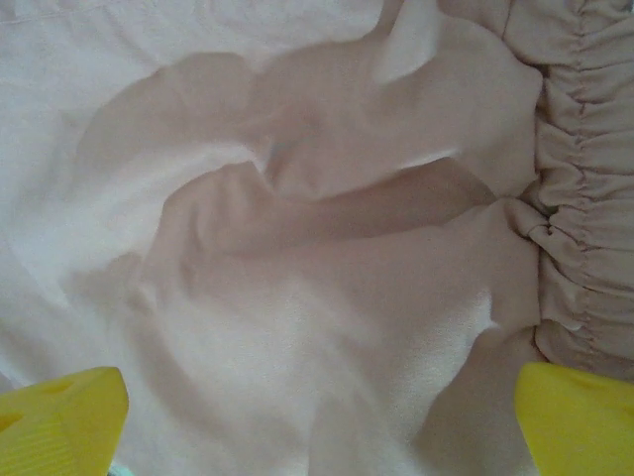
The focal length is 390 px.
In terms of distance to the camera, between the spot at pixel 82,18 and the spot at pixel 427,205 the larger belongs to the spot at pixel 82,18.
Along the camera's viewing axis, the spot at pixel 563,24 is 10.1 cm out.
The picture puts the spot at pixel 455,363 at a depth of 11.4 cm.
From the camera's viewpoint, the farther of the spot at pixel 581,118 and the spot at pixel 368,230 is the spot at pixel 368,230.
